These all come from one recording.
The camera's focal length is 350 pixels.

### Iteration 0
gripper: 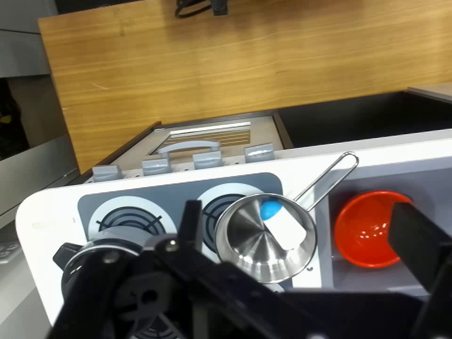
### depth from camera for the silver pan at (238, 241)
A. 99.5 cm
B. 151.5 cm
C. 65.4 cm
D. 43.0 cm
D

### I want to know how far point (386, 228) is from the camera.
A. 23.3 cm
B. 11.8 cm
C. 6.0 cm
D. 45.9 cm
D


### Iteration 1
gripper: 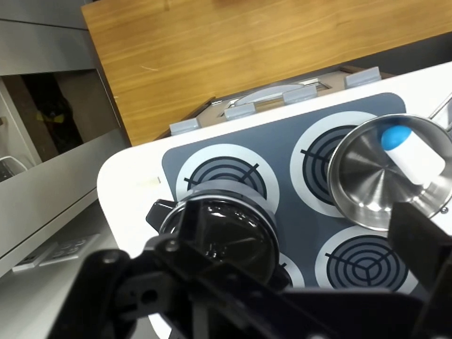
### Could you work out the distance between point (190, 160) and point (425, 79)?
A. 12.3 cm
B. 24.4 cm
B

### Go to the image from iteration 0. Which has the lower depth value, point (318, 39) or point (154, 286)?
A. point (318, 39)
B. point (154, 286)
B


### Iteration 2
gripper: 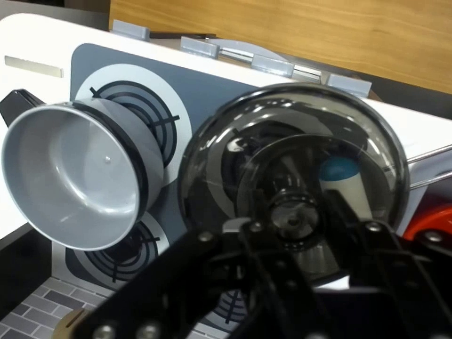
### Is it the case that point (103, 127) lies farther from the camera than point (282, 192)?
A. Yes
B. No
A

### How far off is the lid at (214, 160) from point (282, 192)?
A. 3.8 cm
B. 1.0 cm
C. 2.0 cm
A

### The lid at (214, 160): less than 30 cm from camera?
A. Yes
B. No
A

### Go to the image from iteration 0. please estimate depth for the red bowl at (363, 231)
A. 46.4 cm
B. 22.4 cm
A

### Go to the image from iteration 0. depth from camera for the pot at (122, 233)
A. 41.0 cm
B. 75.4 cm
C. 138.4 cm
A

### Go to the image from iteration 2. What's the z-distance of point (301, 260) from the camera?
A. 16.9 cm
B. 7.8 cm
A

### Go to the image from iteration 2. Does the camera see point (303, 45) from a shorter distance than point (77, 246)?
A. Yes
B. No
B

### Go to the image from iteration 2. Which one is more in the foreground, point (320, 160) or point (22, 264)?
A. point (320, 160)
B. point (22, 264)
A

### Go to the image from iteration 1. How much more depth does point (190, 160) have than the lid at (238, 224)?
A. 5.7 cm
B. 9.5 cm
A

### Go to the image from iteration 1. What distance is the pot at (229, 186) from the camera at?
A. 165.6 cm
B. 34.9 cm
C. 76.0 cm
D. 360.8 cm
B

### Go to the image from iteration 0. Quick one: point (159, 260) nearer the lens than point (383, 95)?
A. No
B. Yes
B

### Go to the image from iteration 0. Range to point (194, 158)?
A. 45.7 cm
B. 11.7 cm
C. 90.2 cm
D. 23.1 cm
A

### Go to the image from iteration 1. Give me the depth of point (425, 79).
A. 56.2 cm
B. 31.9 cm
B

